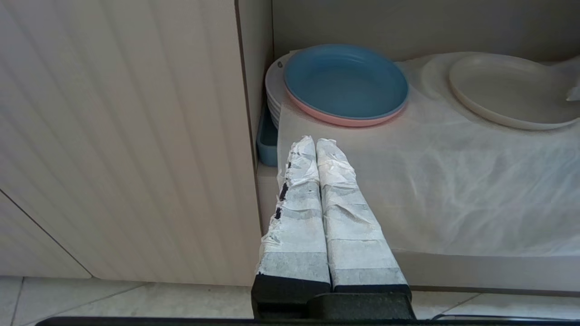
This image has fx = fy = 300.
point (255, 190) distance from lens (cm): 41.1
camera-nearest of point (202, 122) and point (208, 233): point (202, 122)
extra depth of point (89, 229) over point (533, 131) (cm): 8.8
line length point (202, 122) to point (85, 177) (cm): 21.0
